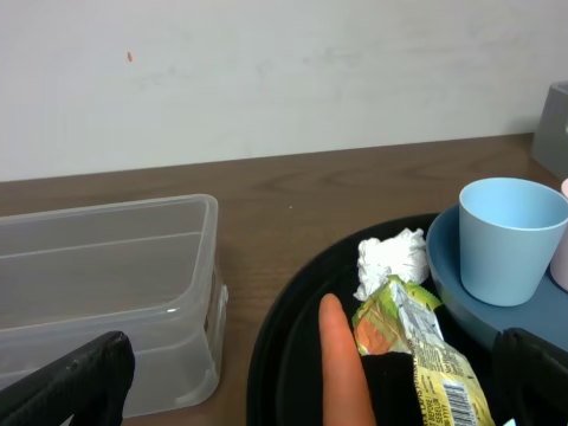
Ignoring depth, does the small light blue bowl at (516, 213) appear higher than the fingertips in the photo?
yes
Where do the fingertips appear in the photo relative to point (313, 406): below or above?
above
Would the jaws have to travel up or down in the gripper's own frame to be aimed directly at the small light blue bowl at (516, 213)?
down
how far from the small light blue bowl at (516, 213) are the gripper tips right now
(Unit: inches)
roughly 10.8 in
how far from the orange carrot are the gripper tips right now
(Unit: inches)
roughly 5.9 in
